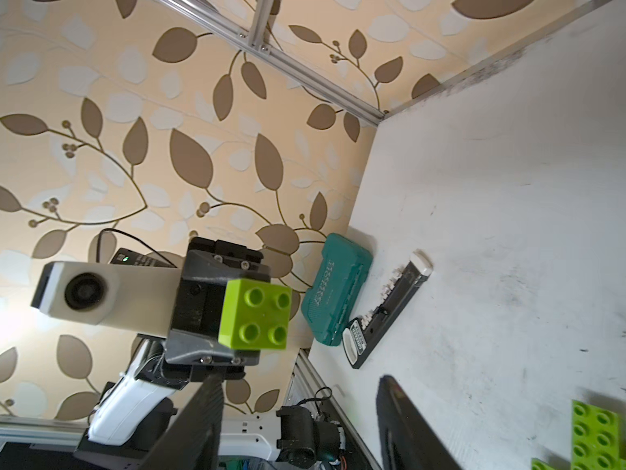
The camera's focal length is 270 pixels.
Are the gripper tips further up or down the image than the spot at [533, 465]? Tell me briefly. The gripper tips are further up in the image.
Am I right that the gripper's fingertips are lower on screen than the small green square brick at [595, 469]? No.
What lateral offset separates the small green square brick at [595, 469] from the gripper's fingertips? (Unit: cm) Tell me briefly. About 25.4 cm to the right, I think.
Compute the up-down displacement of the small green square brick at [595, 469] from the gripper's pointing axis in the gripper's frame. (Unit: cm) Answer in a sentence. That's 18.5 cm down, gripper frame.
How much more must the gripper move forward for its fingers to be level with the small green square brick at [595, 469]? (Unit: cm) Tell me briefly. Something like 6.7 cm.
